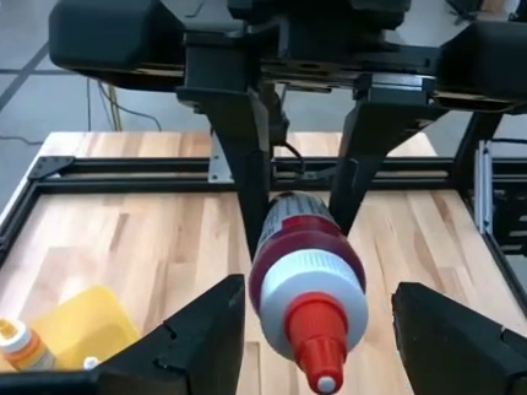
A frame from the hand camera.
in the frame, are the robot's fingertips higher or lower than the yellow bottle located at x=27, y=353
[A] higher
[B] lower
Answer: [A] higher
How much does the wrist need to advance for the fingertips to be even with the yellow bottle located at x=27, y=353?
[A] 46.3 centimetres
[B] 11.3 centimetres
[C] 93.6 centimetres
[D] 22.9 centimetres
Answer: [D] 22.9 centimetres
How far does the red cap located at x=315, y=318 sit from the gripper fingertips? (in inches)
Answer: 0.9 inches
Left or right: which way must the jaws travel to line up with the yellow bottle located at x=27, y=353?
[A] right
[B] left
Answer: [B] left
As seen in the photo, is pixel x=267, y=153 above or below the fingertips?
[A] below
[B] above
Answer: [B] above
